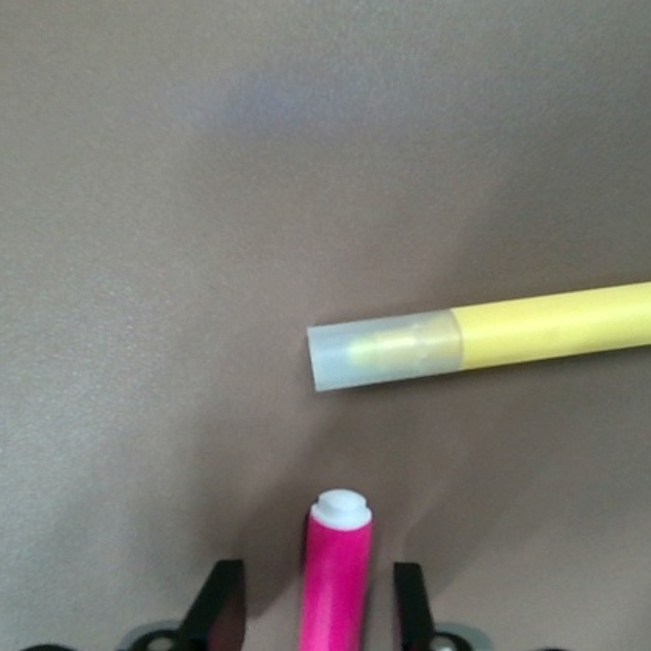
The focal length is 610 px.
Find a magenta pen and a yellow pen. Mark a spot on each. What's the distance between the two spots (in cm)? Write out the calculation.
Magenta pen: pixel (338, 528), depth ≈ 14.8 cm
Yellow pen: pixel (489, 335), depth ≈ 14.6 cm
Difference across the image ≈ 5.9 cm
Depth difference = 14.8 − 14.6 = 0.2 cm
Total distance = √(difference across the image² + depth difference²) = √(5.9² + 0.2²) = 5.9 cm
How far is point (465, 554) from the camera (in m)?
0.165
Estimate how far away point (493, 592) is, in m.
0.168
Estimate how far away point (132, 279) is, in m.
0.143
